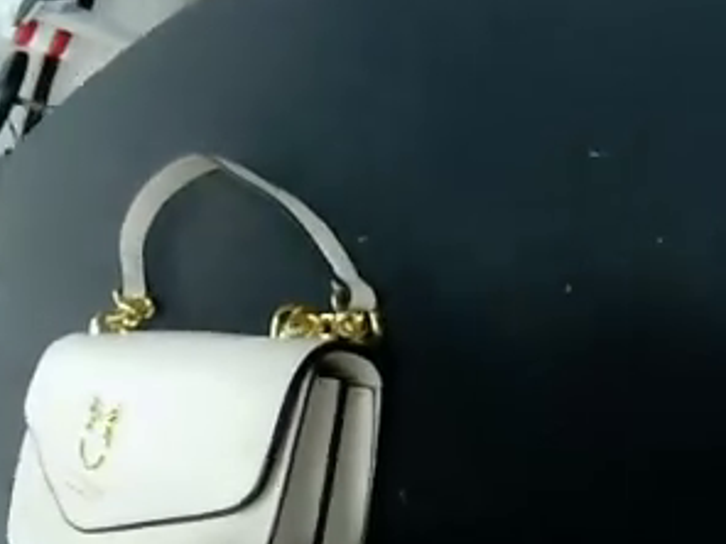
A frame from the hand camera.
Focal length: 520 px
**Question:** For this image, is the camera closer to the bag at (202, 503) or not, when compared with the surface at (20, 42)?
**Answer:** yes

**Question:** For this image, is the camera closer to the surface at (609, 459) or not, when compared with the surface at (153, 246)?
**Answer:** yes

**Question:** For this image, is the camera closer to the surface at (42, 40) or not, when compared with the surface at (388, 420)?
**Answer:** no

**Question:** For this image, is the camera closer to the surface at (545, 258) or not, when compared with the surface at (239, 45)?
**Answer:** yes

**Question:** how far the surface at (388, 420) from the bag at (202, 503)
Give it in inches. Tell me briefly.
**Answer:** Estimated: 2.9 inches.

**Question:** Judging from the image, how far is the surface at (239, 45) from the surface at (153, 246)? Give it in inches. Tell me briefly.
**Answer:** It comes to 5.5 inches.

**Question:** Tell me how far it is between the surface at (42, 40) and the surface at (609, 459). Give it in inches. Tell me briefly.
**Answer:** My estimate is 147.2 inches.

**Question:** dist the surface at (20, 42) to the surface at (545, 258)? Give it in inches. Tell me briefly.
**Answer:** Close to 144.6 inches.

